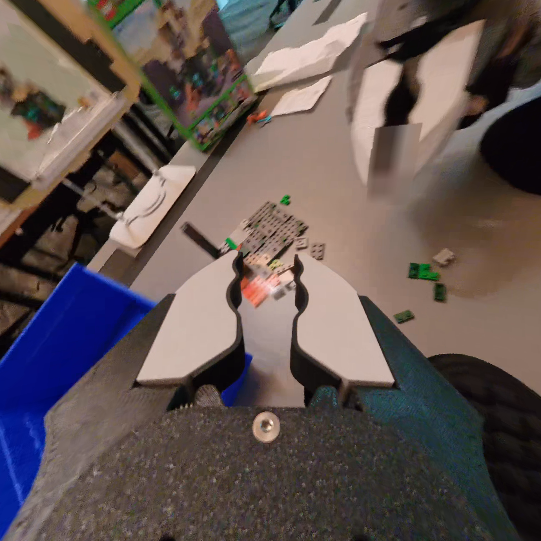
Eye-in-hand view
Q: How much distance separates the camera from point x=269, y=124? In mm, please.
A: 484 mm.
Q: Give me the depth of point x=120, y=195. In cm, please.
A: 244.0 cm.
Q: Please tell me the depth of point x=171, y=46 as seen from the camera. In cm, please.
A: 42.2 cm.
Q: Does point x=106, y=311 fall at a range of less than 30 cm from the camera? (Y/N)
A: N.
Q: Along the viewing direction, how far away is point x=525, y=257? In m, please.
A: 0.202 m.
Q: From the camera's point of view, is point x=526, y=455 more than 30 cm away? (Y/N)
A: N.
